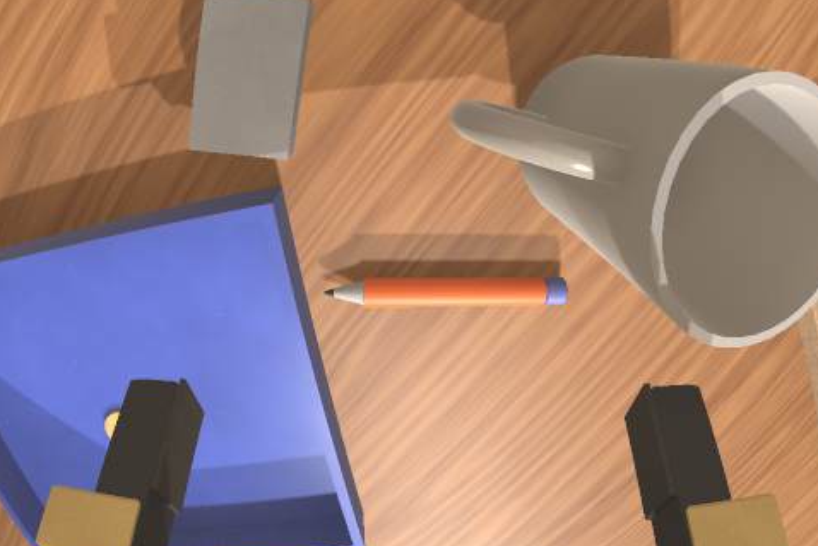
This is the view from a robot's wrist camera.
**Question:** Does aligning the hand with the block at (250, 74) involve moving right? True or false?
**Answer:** false

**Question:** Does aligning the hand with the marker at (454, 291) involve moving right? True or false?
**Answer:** true

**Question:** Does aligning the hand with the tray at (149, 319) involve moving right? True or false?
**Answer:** false

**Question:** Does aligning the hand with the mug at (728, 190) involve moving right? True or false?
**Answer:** true

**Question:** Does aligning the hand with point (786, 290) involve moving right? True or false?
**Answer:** true

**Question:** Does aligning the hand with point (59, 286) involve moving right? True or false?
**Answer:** false

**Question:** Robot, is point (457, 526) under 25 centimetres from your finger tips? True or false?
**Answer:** true

